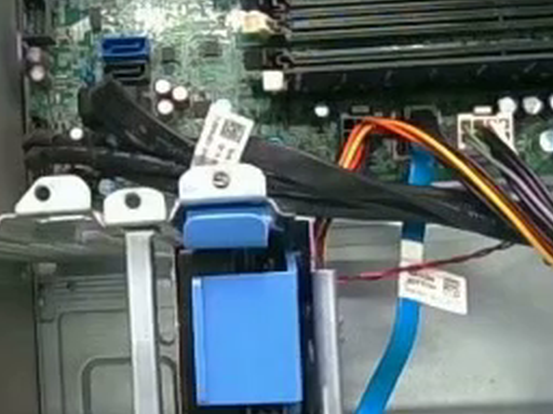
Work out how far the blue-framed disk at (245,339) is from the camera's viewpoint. 17.1cm
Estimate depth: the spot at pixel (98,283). 32.4cm
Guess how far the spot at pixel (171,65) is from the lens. 32.0cm
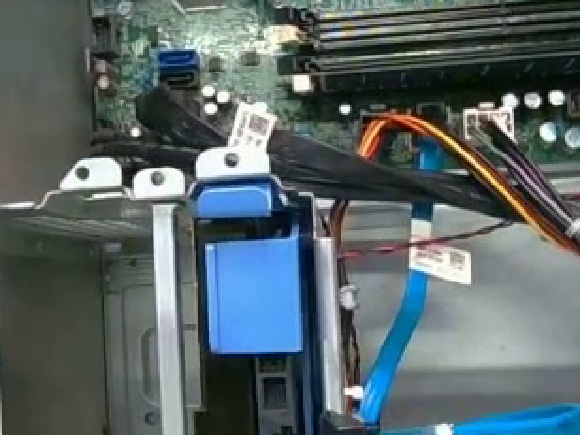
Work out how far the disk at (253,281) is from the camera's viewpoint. 17.4cm
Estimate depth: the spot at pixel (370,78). 29.6cm
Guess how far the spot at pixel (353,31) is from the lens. 31.6cm
